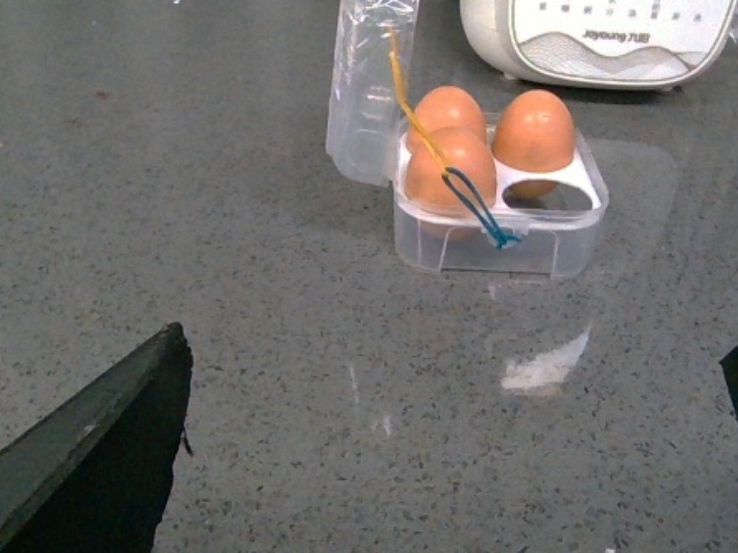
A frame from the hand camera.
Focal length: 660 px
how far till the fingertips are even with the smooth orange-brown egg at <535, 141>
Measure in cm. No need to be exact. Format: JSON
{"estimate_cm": 22}
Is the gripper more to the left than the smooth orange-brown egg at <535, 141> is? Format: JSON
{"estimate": true}
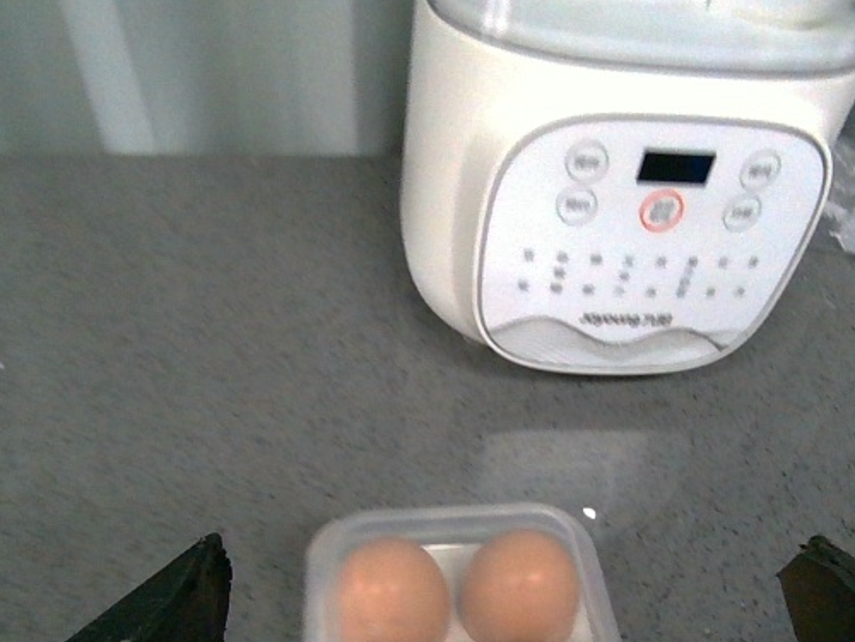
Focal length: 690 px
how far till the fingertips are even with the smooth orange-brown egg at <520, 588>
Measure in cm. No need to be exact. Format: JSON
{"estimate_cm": 9}
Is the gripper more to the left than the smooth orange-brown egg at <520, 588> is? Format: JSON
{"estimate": true}
